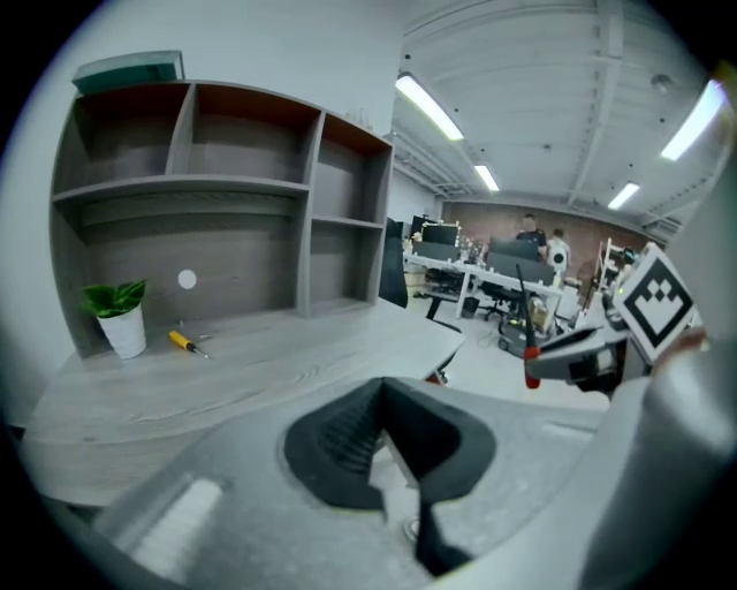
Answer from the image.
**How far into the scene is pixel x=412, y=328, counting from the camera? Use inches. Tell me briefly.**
Pixel x=412, y=328 appears at a camera distance of 19.2in.

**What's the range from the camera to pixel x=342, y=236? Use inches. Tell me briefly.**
In this image, the depth of pixel x=342, y=236 is roughly 23.9in.

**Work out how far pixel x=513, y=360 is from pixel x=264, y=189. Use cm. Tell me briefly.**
The actual distance between pixel x=513, y=360 and pixel x=264, y=189 is close to 224.9cm.

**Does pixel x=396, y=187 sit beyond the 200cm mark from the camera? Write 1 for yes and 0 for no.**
1

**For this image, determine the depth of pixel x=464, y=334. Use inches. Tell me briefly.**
In this image, the depth of pixel x=464, y=334 is roughly 77.2in.

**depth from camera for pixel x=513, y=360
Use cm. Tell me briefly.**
The distance from the camera to pixel x=513, y=360 is 146.9cm.

